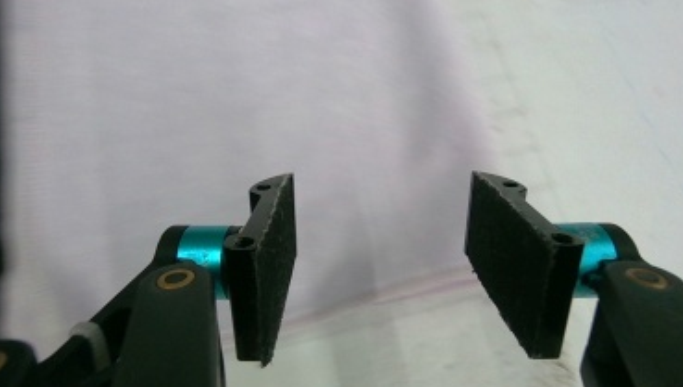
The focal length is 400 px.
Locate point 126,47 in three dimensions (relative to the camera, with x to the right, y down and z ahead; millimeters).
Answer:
(-104, -71, 194)

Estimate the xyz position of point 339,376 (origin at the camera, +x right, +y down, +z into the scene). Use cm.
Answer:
(-0.1, 7.3, 16.0)

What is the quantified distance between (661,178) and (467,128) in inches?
3.68

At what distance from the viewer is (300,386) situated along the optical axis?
0.520 feet

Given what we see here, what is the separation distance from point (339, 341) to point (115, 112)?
14.4 cm

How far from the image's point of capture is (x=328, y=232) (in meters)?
0.176

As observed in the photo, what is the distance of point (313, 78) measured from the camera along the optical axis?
7.47 inches

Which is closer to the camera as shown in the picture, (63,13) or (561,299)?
(561,299)

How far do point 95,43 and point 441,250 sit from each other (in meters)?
0.192

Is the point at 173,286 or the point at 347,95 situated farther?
the point at 347,95

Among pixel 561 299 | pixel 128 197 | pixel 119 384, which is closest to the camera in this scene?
pixel 119 384

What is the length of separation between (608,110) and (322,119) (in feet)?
0.455

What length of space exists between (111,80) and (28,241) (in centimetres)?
8.0

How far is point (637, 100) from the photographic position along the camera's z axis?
19.6 centimetres

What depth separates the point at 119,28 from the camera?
196 mm

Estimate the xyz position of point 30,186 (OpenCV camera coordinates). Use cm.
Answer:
(-13.7, -0.3, 17.5)

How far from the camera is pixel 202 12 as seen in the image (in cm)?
19.8

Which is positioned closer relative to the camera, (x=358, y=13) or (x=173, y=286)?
(x=173, y=286)

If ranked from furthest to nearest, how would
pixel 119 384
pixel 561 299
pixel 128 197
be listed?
1. pixel 128 197
2. pixel 561 299
3. pixel 119 384

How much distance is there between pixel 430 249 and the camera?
176 mm

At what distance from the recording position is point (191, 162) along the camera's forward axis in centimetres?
18.0

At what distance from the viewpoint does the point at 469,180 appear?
0.604 ft

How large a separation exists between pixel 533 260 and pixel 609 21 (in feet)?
0.636
